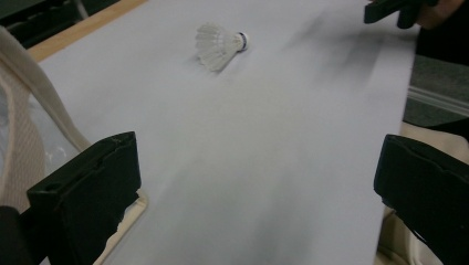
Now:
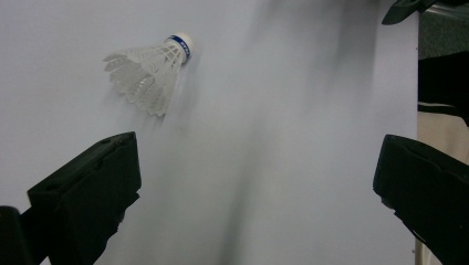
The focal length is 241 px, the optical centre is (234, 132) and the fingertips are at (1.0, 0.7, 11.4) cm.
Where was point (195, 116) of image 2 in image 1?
[239, 76]
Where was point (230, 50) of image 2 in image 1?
[272, 50]
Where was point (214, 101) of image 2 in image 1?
[253, 71]
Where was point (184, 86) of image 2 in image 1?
[237, 62]
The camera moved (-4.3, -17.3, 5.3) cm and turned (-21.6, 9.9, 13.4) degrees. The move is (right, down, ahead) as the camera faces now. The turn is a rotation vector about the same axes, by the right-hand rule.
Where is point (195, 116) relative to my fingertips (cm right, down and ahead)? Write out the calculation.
Same point in image 1: (239, 76)
Lens distortion: small
Corrected for the turn = (239, 76) rotated by (21.6, -9.9, -13.4) degrees = (166, -30)
Parallax in y = -30 - 116 = -146 px
Pixels from centre = -30 - 132 = -162 px
Depth = (focal length * move down - pixels from centre * move ahead) / parallax = (241 * (-17.3) - (-162) * 5.3) / (-146) = (-4169.3 - (-858.6)) / (-146) = -3310.7 / (-146) = 22.7 cm
Right of the camera = (x - centre x) * depth / focal length = (195 - 234) * 22.7 / 241 = -3.7 cm
Down from the camera = (y - centre y) * depth / focal length = (116 - 132) * 22.7 / 241 = -1.5 cm
Offset = (right, down, depth) - fingertips = (-3.7, -1.5, 22.7) - (1.0, 0.7, 11.4) = (-4.7, -2.2, 11.3) cm
If I closed now, would that point be between the fingertips? no
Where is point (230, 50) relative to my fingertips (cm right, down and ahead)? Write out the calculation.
Same point in image 1: (272, 50)
Lens distortion: small
Corrected for the turn = (272, 50) rotated by (21.6, -9.9, -13.4) degrees = (197, -75)
Parallax in y = -75 - 50 = -125 px
Pixels from centre = -75 - 132 = -207 px
Depth = (focal length * move down - pixels from centre * move ahead) / parallax = (241 * (-17.3) - (-207) * 5.3) / (-125) = (-4169.3 - (-1097.1)) / (-125) = -3072.2 / (-125) = 24.6 cm
Right of the camera = (x - centre x) * depth / focal length = (230 - 234) * 24.6 / 241 = -0.4 cm
Down from the camera = (y - centre y) * depth / focal length = (50 - 132) * 24.6 / 241 = -8.4 cm
Offset = (right, down, depth) - fingertips = (-0.4, -8.4, 24.6) - (1.0, 0.7, 11.4) = (-1.4, -9.1, 13.2) cm
If I closed now, would that point be between the fingertips? no
